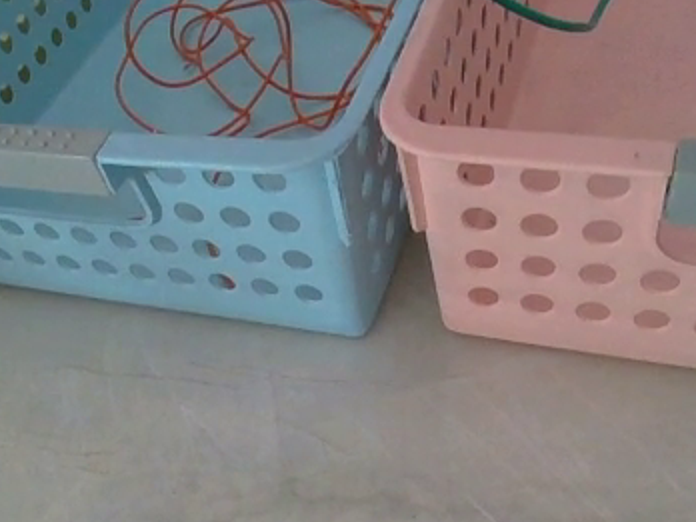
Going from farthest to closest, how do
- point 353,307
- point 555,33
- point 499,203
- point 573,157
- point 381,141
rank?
point 555,33 → point 353,307 → point 381,141 → point 499,203 → point 573,157

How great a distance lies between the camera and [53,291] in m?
0.282

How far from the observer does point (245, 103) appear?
1.141 feet

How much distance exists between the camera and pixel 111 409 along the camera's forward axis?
0.810 ft

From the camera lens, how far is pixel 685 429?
0.210 m

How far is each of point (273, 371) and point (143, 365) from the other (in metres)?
0.046

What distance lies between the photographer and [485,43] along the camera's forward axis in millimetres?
264

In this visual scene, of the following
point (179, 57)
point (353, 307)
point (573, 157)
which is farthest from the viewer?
point (179, 57)

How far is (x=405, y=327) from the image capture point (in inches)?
9.86

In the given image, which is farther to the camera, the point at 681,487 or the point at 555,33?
the point at 555,33

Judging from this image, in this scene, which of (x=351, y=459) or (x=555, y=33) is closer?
(x=351, y=459)

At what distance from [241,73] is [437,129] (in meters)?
0.204

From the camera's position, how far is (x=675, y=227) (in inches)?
7.13

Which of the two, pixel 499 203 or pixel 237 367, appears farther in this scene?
pixel 237 367

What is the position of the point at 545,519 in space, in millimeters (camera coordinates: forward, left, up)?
(198, -51, -66)

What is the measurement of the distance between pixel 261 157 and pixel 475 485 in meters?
0.103

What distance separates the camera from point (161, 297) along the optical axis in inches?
10.34

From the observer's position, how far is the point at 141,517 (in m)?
0.217

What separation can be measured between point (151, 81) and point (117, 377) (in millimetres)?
170

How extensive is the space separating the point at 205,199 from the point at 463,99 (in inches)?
3.31

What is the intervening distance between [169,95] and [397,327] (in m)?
0.177

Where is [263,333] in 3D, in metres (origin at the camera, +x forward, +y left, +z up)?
(0.258, 0.028, -0.024)

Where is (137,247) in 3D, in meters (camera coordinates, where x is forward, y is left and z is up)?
(0.241, 0.065, 0.004)
